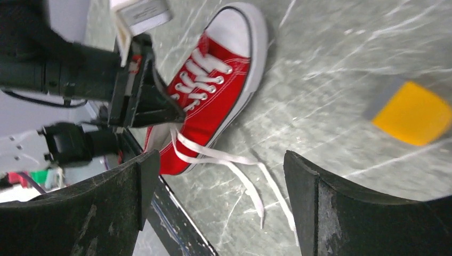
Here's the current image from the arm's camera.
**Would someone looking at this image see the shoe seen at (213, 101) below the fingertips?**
nope

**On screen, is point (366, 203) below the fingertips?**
yep

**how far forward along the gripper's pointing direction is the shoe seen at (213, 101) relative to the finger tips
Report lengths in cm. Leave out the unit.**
12.8

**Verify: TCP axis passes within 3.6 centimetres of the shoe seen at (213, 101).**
nope

